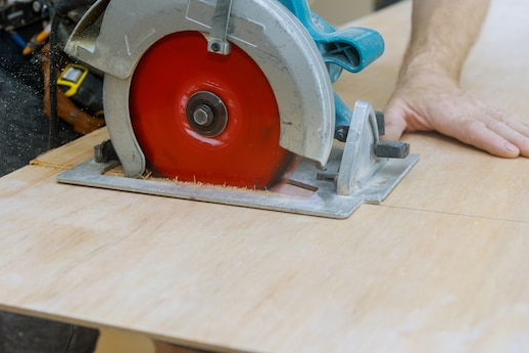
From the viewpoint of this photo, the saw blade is 36.4 inches away.
